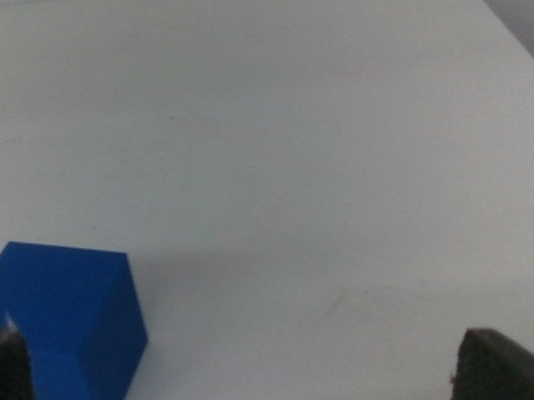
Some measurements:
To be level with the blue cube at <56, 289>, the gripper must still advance 11.7 centimeters.
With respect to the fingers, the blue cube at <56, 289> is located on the left.
